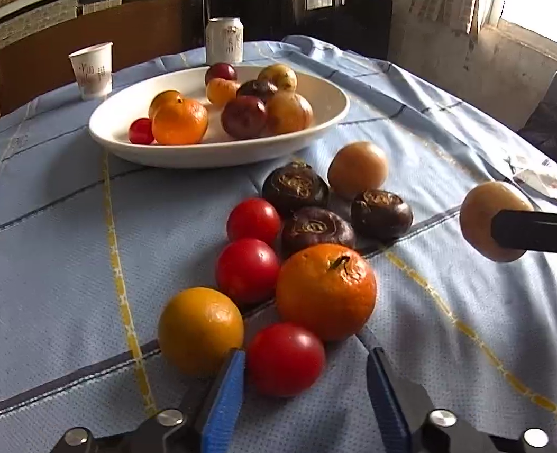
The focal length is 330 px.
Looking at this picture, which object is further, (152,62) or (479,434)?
(152,62)

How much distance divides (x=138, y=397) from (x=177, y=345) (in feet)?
0.12

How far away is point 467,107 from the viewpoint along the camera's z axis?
421 mm

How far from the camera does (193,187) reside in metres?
0.24

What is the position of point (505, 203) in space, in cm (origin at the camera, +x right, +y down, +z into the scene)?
(11.1, -1.6, 13.3)

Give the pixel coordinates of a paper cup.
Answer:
(92, 70)

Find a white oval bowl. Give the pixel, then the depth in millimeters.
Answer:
[225,157], 222 millimeters

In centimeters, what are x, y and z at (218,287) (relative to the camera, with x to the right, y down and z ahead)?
(-3.0, 2.9, 15.6)

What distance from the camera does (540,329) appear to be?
13.9 cm

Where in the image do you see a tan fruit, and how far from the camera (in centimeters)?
(357, 170), 21.0 centimeters

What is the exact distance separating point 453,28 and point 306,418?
1.62 metres

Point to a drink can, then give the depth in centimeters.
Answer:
(225, 39), 48.7 centimeters

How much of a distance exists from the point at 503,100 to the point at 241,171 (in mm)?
1489

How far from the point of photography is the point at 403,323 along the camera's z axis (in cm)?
15.1

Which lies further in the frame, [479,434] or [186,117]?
[186,117]

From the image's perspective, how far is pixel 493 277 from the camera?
7.08 inches

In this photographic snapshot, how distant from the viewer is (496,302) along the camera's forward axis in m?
0.16

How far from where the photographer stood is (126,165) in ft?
0.86

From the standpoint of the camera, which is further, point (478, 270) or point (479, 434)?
point (478, 270)

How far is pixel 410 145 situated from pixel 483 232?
20.4 cm

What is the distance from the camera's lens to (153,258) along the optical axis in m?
0.18
